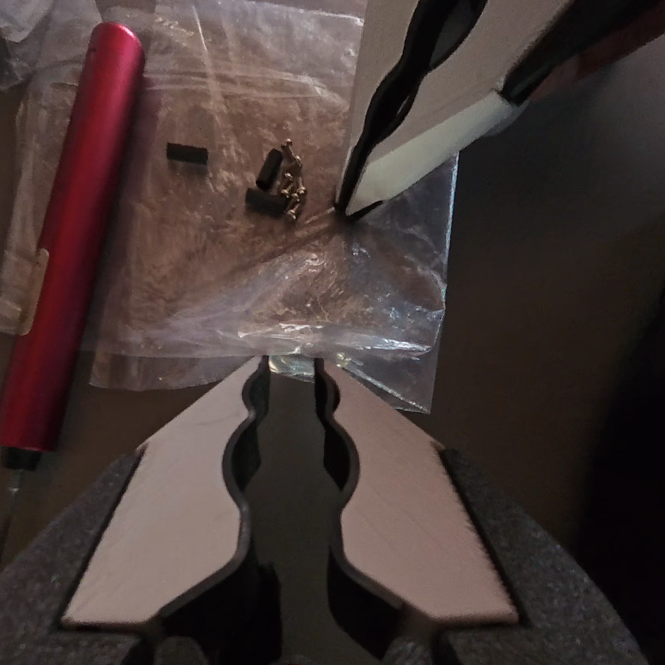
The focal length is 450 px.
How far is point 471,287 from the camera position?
0.620ft

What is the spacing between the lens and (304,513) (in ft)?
0.497

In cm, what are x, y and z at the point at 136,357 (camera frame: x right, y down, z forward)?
(-7.4, 1.0, 16.0)

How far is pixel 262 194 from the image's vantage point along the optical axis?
18.3cm

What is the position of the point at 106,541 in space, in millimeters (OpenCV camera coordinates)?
(-38, 35, 67)

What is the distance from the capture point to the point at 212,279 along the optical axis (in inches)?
6.84

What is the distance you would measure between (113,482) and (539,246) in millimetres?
184

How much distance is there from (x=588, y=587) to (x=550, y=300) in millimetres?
144

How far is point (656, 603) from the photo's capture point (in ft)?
0.471

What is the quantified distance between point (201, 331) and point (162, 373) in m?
0.021

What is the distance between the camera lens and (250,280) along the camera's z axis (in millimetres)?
176

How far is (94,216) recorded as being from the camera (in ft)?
0.530

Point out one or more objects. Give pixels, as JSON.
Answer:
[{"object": "clear plastic bag", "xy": [268, 242]}]

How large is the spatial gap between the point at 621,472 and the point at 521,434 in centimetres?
3.8

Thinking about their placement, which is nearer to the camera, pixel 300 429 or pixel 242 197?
pixel 300 429

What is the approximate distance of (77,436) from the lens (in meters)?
0.149

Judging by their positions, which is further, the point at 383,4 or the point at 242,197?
the point at 242,197
